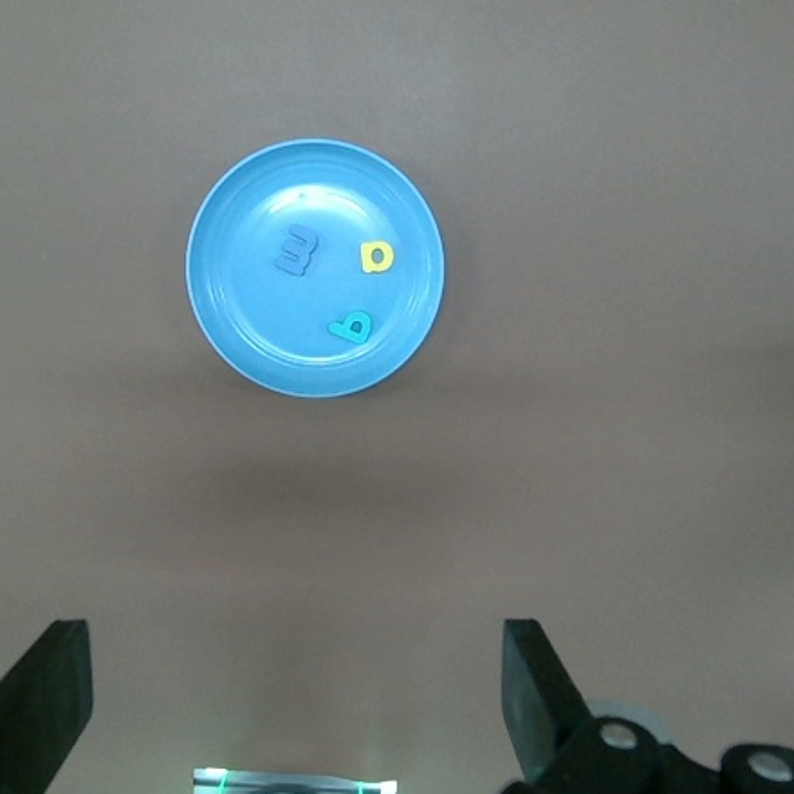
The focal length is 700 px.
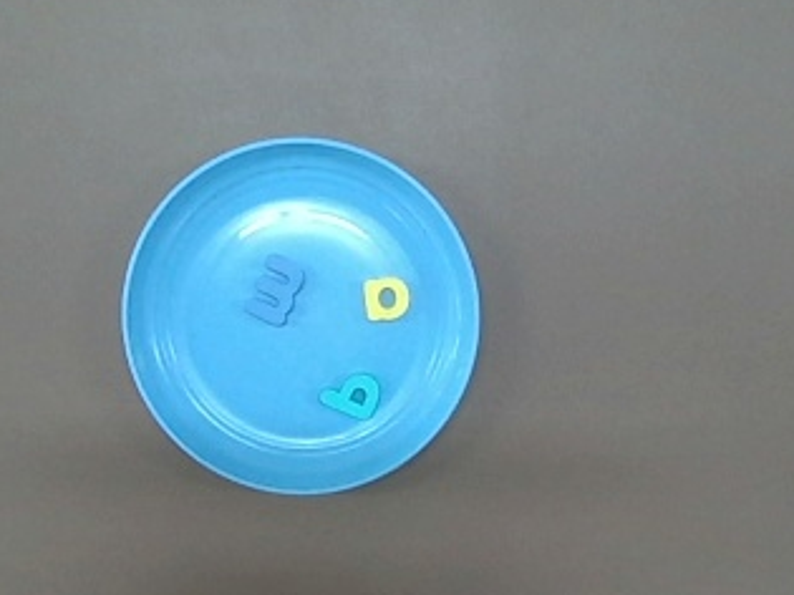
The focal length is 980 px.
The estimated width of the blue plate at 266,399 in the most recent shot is 19.8 cm.
